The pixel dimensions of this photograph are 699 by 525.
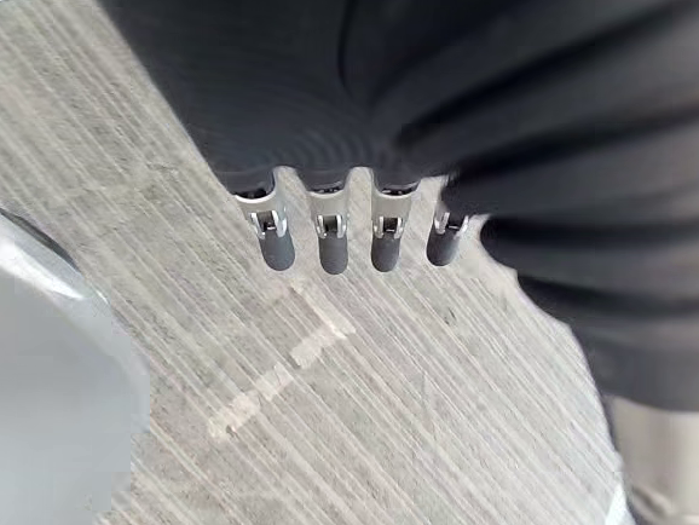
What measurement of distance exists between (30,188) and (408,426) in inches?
22.41

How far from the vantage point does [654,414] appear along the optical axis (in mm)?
60

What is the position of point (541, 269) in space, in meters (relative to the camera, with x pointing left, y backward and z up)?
(-0.031, -0.059, -0.001)

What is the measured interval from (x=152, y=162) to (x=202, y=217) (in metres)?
0.094

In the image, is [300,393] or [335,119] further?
[300,393]

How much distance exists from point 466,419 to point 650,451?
0.525 meters

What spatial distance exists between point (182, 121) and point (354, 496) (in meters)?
0.543

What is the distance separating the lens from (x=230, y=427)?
47.9 cm

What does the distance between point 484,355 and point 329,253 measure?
450 millimetres

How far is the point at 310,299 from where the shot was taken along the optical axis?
0.520 m

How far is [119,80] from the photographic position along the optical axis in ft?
1.677

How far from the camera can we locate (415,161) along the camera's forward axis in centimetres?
6.2

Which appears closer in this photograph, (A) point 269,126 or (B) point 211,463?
(A) point 269,126

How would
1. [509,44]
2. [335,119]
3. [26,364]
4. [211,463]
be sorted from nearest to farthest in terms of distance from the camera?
1. [509,44]
2. [335,119]
3. [26,364]
4. [211,463]

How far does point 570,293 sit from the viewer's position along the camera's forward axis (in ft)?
0.197

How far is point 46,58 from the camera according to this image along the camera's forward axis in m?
0.494

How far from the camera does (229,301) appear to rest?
1.642 ft

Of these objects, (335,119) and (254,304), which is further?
(254,304)

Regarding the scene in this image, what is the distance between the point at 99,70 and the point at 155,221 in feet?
0.699

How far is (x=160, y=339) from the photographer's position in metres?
0.474

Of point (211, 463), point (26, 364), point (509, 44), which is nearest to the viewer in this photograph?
point (509, 44)

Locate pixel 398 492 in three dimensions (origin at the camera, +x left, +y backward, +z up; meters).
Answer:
(-0.068, -0.503, -0.319)

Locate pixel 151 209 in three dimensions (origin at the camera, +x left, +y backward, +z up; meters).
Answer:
(0.255, -0.495, 0.068)
